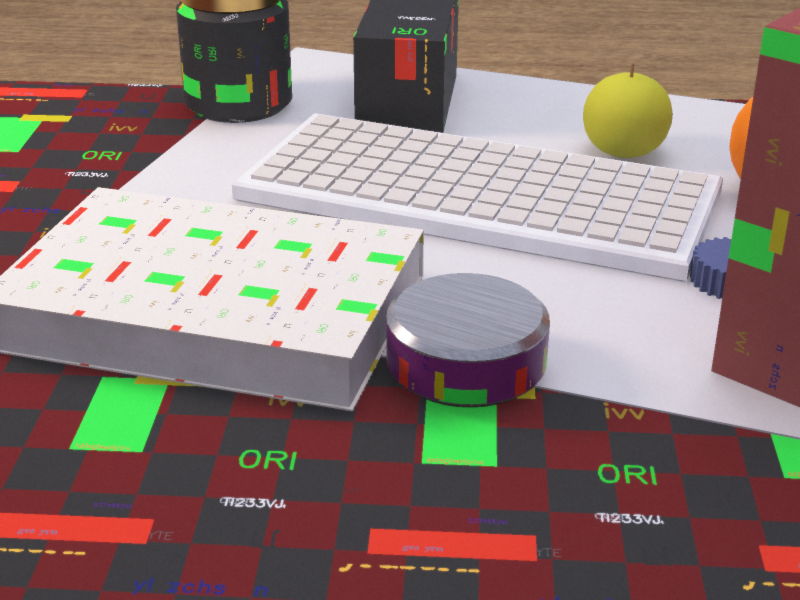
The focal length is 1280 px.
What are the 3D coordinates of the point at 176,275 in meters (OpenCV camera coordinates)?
(-0.122, -0.013, 0.699)

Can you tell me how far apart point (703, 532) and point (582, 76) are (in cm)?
234.0

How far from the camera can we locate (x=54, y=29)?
307.4 cm

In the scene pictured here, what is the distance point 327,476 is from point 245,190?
11.56 inches

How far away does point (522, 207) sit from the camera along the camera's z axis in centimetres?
80.6

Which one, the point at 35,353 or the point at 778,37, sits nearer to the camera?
the point at 778,37

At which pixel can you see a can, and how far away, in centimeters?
(467, 339), 63.9 centimeters

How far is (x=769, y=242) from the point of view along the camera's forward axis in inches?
24.53

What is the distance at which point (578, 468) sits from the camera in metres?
0.608

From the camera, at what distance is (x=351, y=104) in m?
0.997

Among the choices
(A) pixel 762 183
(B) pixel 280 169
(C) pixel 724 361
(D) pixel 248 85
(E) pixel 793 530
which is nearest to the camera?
(E) pixel 793 530

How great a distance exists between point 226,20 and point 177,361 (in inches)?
13.67

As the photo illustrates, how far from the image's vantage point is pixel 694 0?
3287 mm

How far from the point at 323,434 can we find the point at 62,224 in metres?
0.229

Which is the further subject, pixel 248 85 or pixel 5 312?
pixel 248 85

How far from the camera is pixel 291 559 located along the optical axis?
0.553 m

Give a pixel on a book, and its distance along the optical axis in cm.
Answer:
(211, 295), 68.1 cm

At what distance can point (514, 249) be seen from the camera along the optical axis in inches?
31.08

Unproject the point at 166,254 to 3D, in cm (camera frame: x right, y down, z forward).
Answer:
(-13.1, -2.6, 72.0)
